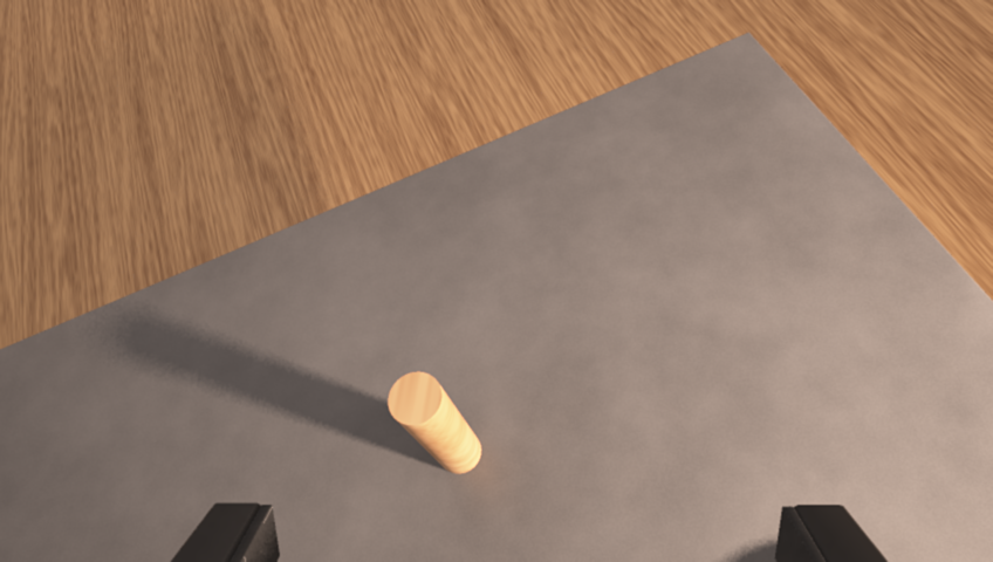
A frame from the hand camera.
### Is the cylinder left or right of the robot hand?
left

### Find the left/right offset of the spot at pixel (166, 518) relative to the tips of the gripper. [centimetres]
left: 17.0 cm

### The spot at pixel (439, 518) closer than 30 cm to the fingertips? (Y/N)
Y

